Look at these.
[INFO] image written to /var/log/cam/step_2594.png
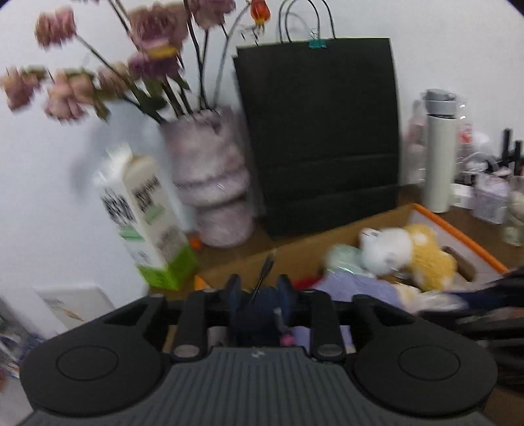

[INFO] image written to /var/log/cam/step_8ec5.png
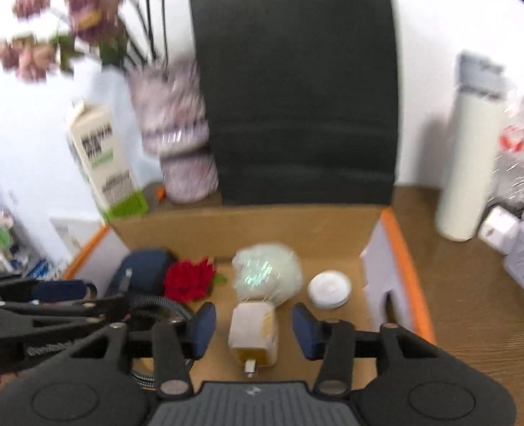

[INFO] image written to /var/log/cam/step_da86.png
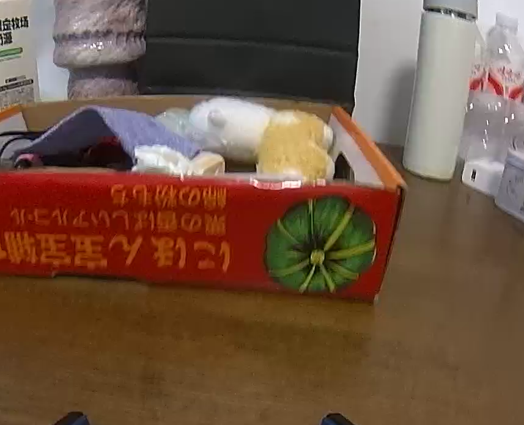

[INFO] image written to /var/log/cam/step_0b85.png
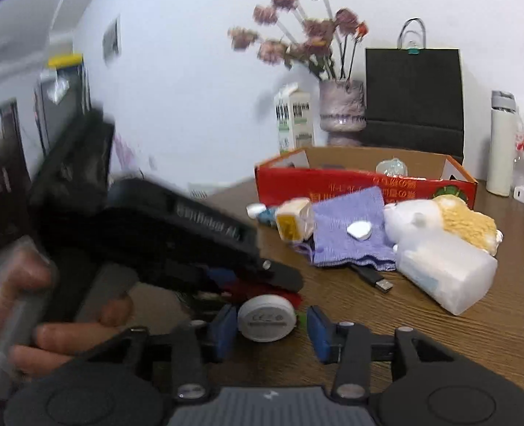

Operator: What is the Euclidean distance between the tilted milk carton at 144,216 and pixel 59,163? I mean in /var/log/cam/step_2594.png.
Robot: It comes to 389 millimetres.
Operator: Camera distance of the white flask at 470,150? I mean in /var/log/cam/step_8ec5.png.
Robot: Its depth is about 225 millimetres.
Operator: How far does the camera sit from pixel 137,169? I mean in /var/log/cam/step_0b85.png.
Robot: Roughly 1795 millimetres.
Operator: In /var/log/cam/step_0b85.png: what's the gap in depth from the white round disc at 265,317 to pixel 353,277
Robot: 91 millimetres farther.
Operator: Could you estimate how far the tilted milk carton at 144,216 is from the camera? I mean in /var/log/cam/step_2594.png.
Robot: The camera is 301 millimetres from the tilted milk carton at 144,216.
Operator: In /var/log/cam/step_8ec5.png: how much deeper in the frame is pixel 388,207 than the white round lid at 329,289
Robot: Looks like 88 millimetres.
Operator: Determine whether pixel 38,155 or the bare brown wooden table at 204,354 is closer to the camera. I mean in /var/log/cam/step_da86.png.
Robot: The closer one is the bare brown wooden table at 204,354.
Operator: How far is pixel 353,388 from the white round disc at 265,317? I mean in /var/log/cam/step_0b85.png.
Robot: Looks like 105 millimetres.
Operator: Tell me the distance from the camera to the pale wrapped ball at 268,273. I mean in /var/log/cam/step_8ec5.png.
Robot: The depth is 215 millimetres.
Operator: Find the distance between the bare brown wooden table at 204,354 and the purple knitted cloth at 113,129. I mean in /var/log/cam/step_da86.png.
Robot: Just about 164 millimetres.
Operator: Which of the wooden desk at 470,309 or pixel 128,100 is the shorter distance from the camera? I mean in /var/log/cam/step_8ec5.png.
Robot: The wooden desk at 470,309, by the look of it.
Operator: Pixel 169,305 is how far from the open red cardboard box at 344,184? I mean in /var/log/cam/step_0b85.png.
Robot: Close to 266 millimetres.
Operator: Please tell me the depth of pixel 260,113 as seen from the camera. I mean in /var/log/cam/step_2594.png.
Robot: It's about 334 millimetres away.
